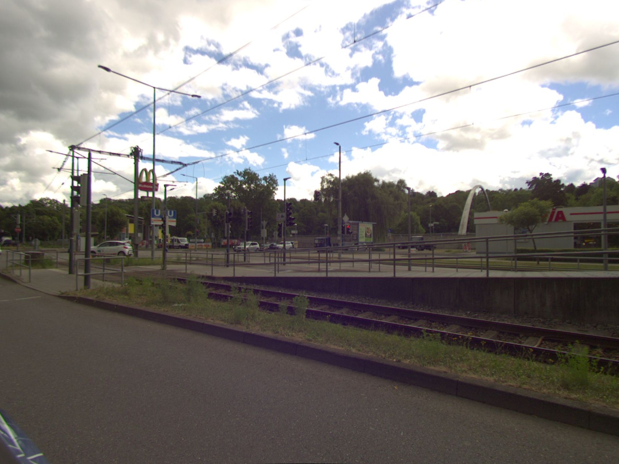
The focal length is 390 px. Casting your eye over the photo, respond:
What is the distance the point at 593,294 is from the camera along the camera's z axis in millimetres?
7297

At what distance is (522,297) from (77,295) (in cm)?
1059

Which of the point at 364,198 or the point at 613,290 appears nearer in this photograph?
the point at 613,290

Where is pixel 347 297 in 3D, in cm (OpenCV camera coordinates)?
(110, 182, 1111)

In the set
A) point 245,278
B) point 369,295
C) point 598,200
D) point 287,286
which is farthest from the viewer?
point 598,200

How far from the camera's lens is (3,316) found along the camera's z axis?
7.85 metres

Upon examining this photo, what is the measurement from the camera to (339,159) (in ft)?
126

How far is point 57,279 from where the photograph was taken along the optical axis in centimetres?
1497

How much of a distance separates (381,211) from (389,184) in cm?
1063

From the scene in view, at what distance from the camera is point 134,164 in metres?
27.3

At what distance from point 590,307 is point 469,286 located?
7.49 ft

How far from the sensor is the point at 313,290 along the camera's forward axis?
39.6 ft

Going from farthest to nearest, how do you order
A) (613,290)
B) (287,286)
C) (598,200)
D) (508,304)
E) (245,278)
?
(598,200)
(245,278)
(287,286)
(508,304)
(613,290)

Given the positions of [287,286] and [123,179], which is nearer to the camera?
[287,286]

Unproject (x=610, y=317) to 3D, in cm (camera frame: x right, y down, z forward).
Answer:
(557, 154, 715)

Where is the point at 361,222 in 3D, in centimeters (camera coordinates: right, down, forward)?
(893, -156, 6577)

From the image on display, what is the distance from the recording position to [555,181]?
75158 mm

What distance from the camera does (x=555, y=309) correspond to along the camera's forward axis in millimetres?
7724

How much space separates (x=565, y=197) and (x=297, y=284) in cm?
7959

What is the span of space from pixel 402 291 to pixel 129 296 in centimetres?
689

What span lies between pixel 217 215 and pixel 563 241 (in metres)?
53.4

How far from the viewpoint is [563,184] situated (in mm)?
74596

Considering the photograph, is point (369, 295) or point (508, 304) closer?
point (508, 304)
